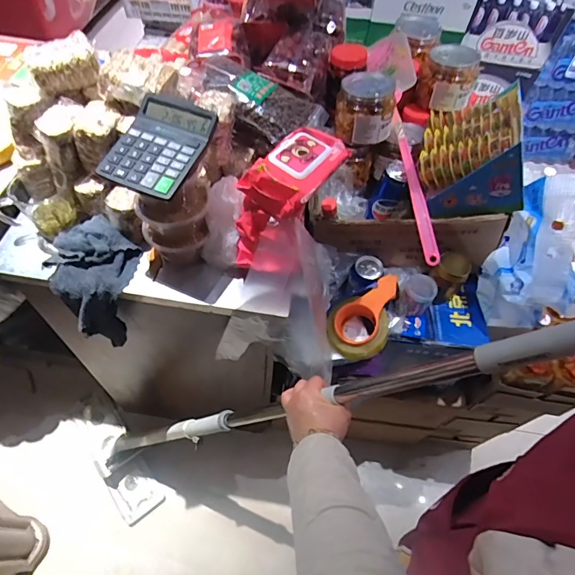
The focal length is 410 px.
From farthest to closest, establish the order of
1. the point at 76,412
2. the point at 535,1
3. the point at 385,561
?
the point at 535,1
the point at 76,412
the point at 385,561

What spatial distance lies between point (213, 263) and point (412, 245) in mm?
382

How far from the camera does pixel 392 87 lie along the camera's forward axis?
2.407ft

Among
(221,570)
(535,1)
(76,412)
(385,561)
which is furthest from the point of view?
(535,1)

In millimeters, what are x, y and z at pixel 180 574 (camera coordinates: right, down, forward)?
(-281, 752, 1079)

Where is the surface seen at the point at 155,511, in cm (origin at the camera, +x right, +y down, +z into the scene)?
(-36.6, 62.2, 114.1)

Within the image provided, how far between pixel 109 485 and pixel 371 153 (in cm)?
109.2

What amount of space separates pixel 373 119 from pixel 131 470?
1.096m

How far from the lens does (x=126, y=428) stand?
1.276 meters

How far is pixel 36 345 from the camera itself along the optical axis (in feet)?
4.485

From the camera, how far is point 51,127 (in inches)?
23.61

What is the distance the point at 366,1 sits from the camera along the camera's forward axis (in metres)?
1.637

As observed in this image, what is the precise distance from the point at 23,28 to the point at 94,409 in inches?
85.72

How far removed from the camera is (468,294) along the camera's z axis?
84.2 centimetres

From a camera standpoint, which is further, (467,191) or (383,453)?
(383,453)

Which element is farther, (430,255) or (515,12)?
(515,12)

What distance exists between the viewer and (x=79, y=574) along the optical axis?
1.063 m

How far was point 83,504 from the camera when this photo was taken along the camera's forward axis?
1152mm

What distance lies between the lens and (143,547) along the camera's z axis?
1.105 m

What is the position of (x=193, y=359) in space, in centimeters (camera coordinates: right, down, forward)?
(-20.7, 15.7, 90.0)

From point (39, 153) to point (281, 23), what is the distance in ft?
1.741

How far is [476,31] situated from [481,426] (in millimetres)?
1494

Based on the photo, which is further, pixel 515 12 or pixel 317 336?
pixel 515 12
